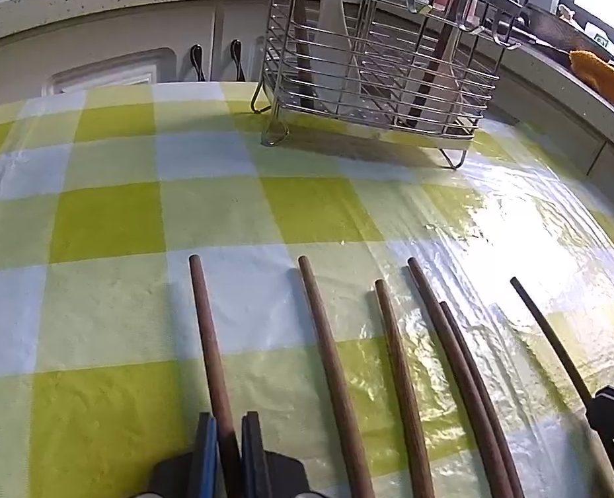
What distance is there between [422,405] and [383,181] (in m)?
0.157

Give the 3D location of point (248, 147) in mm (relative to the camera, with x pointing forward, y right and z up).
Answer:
(262, -36, 68)

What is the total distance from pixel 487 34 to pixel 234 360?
0.254 meters

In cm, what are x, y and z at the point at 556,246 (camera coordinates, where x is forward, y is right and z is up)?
(27.9, 19.8, 1.2)

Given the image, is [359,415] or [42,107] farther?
[42,107]

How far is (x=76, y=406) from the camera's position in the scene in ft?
0.385

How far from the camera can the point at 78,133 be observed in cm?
24.6

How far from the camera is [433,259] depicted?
22.0 centimetres

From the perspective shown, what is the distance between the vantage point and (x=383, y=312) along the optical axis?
0.180 metres

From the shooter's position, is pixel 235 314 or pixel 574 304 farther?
pixel 574 304

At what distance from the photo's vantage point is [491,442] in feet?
0.464

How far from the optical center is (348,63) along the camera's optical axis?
25.0 cm

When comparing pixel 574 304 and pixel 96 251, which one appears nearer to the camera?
pixel 96 251

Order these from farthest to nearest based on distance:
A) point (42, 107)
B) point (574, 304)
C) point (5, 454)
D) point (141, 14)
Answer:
point (141, 14)
point (42, 107)
point (574, 304)
point (5, 454)

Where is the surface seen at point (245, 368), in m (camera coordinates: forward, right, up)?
(0.146, -0.022, -0.044)

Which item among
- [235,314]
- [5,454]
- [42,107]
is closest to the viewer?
[5,454]

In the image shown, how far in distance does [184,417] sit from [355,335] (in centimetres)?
7.8

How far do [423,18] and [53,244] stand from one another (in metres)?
0.619

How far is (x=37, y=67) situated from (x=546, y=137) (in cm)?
64.7

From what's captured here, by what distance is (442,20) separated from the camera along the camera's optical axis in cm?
21.2

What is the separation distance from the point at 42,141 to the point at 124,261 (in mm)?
145

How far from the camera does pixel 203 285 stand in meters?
0.167

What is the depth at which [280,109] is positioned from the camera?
24.9 cm
